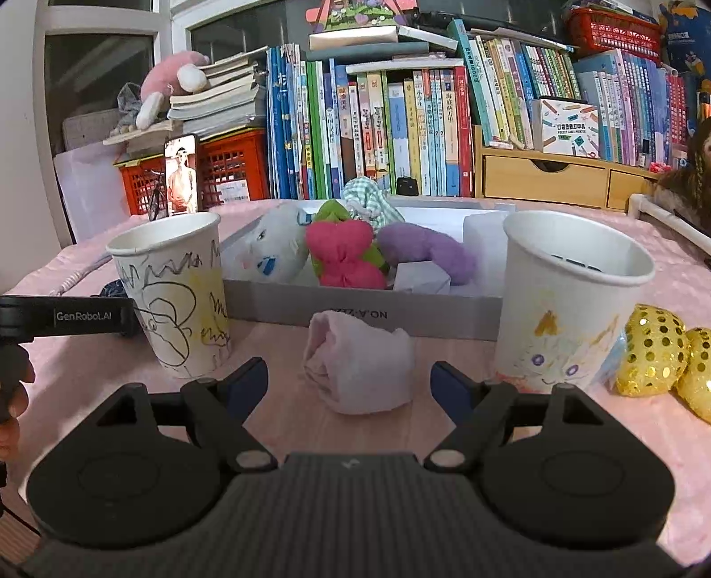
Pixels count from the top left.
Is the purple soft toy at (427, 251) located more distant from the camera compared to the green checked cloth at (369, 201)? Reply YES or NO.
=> NO
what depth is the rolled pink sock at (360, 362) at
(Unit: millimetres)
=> That's 142 mm.
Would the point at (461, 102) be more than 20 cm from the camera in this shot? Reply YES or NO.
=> YES
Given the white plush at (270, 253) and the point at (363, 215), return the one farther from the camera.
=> The point at (363, 215) is the more distant one.
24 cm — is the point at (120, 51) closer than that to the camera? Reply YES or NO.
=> NO
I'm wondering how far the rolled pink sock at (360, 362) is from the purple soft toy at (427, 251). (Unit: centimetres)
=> Close to 12.0 cm.
